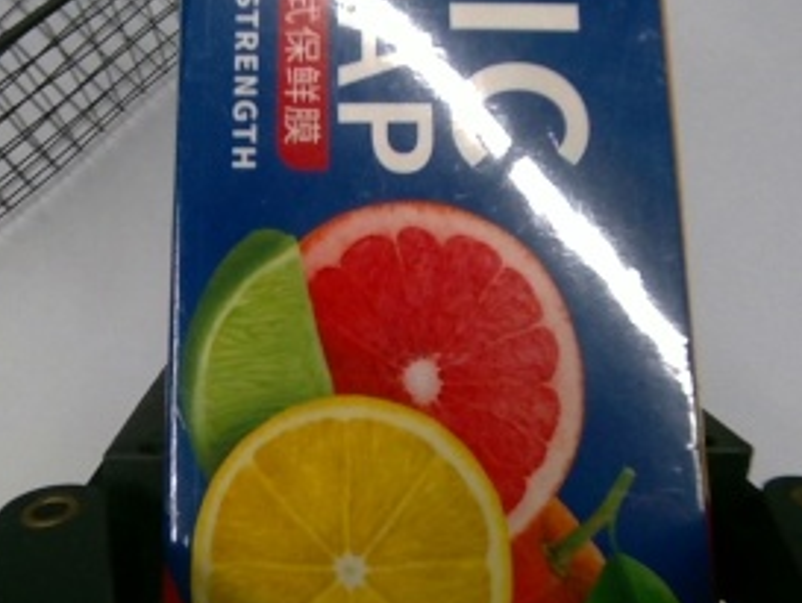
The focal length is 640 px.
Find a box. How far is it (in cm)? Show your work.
Location: (436, 501)
Endpoints: (174, 339), (688, 339)
Span in pixels = 688 - 174 = 514 px
Physical span ≈ 5.0 cm
Depth = focal length * physical span / span in pixels = 640 * 5.0 / 514 = 6.2 cm
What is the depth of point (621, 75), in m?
0.065
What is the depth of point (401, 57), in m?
0.065
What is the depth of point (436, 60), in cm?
6.5
